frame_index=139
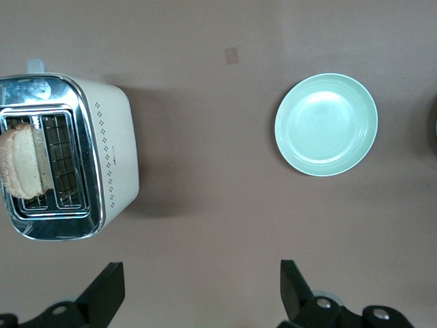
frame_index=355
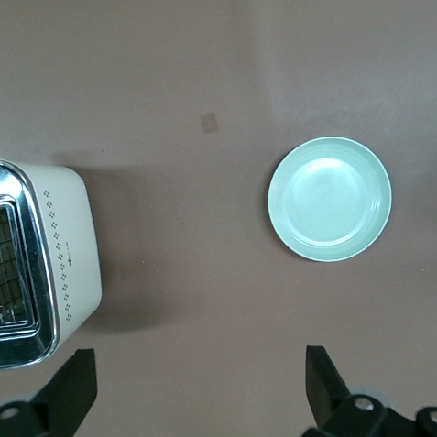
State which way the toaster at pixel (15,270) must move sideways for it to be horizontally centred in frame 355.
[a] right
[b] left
a
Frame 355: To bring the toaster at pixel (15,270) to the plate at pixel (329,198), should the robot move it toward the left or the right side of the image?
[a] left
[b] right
b
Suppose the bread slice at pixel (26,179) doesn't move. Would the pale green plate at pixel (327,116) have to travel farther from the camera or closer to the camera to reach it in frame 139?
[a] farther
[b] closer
b
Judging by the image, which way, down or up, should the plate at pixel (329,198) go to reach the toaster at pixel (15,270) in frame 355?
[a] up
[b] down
b
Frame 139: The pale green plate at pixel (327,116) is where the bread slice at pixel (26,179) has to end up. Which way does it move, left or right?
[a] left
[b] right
b
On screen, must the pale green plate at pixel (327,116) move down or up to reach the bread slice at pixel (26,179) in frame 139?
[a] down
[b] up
a
